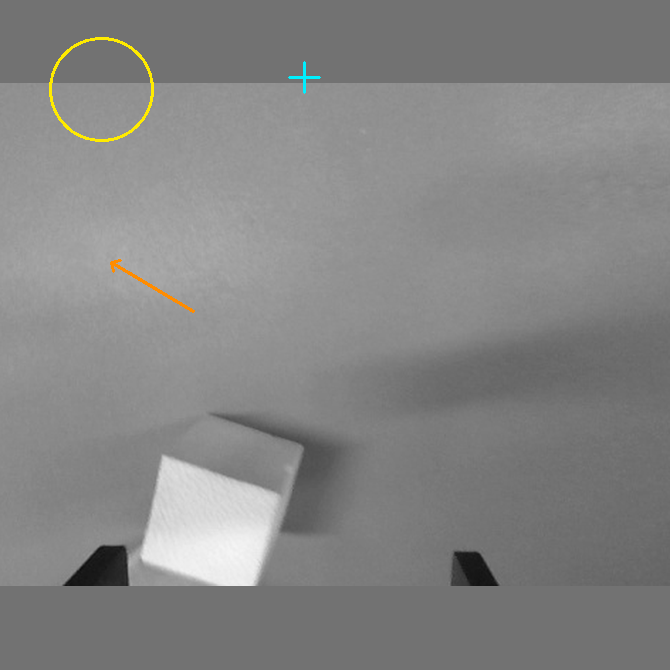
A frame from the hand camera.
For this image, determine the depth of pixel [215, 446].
roughly 28.0 centimeters
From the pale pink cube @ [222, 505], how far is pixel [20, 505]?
roughly 17.4 centimeters
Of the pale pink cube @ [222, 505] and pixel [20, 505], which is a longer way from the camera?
pixel [20, 505]
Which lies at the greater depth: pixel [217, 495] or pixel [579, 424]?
pixel [579, 424]
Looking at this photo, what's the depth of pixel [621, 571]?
roughly 30.8 centimeters
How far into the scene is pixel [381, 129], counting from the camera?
roughly 28.0 centimeters
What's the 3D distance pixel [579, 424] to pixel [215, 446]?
roughly 19.5 centimeters
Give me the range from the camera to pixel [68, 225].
roughly 30.5 centimeters
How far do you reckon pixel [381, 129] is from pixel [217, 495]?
roughly 19.6 centimeters
